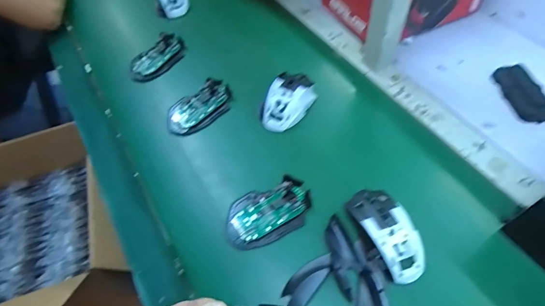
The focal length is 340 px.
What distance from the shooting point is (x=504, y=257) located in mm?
417

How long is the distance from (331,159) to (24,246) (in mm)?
736

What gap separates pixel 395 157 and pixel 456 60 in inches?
7.68

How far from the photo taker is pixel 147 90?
627 millimetres

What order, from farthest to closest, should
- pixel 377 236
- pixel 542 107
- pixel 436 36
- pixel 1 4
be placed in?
pixel 1 4
pixel 436 36
pixel 542 107
pixel 377 236

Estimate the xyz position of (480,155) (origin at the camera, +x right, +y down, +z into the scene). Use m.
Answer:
(0.293, 0.004, 0.475)

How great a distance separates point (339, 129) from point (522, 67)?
0.301 metres

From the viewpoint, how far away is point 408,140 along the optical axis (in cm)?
58.4

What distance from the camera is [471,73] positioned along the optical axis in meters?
0.562

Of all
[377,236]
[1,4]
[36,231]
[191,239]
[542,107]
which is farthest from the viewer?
[36,231]

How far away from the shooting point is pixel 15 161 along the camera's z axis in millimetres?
834

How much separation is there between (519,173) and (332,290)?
30.3 centimetres

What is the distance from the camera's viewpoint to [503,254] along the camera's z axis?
41.8 cm

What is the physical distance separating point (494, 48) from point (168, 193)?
0.597 meters

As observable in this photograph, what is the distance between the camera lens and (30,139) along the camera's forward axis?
0.790 metres

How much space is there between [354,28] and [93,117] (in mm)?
492

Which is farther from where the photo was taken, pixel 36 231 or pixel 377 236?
pixel 36 231

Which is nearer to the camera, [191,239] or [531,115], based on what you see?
[191,239]

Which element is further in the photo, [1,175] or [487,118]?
[1,175]

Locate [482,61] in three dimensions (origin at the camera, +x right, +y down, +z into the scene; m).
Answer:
(0.357, -0.156, 0.573)

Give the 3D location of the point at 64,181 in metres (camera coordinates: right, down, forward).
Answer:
(-0.526, 0.071, 0.851)

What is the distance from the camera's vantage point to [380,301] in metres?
0.370

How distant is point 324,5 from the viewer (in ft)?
2.205
